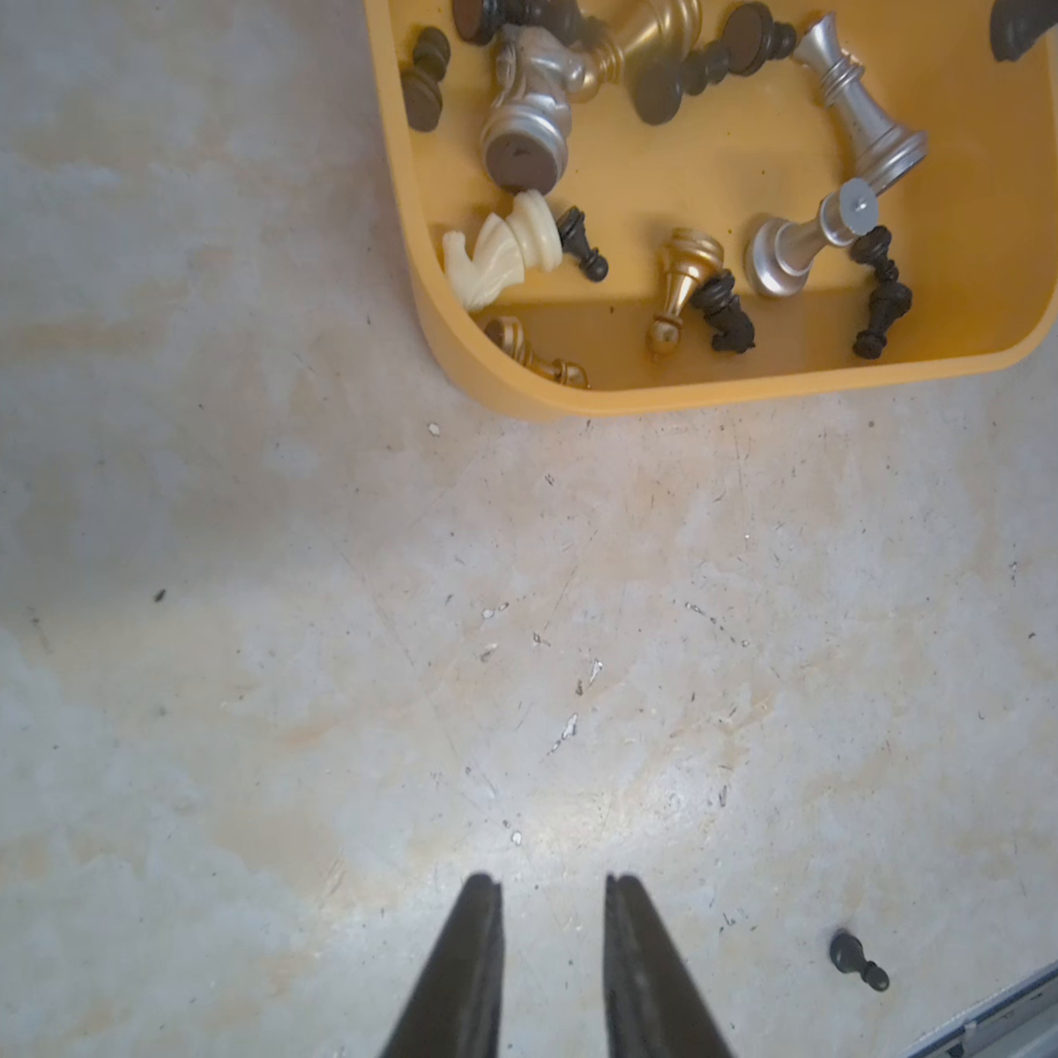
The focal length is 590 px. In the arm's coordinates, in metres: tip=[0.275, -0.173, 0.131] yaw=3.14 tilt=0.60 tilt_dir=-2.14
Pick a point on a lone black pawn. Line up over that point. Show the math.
Lone black pawn: at (859, 961)
Where the gripper would land: (413, 714)
Gap right in the image ≈ 0.192 m
Gap up in the image ≈ -0.115 m
Image right, in the arm's axes = (cos(yaw), sin(yaw)) = (cos(3.14), sin(3.14)) = (-1.000, 0.002)
Image up, in the arm's axes = (-sin(yaw), cos(yaw)) = (-0.002, -1.000)
Move = gap right · image right + gap up · image up = 0.192 · (-1.000, 0.002) + (-0.115) · (-0.002, -1.000) = (-0.192, 0.115) m
Target = tip + move = (0.275, -0.173) + (-0.192, 0.115) = (0.083, -0.058) m
Length of the move = √((-0.192)² + 0.115²) = 0.224 m
Lined up to begin with (within 0.02 m)? 0.224 ≥ 0.02, so no
